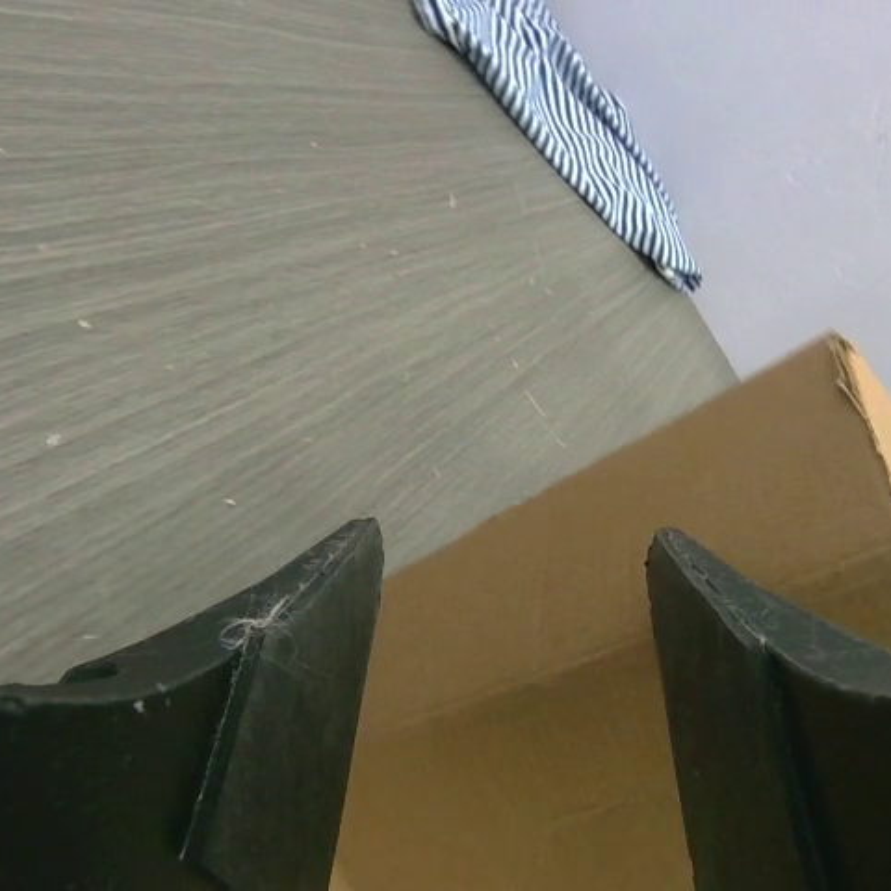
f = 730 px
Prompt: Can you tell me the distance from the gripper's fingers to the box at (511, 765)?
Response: Around 2.4 in to the box at (511, 765).

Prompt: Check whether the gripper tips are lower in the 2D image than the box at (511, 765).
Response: No.

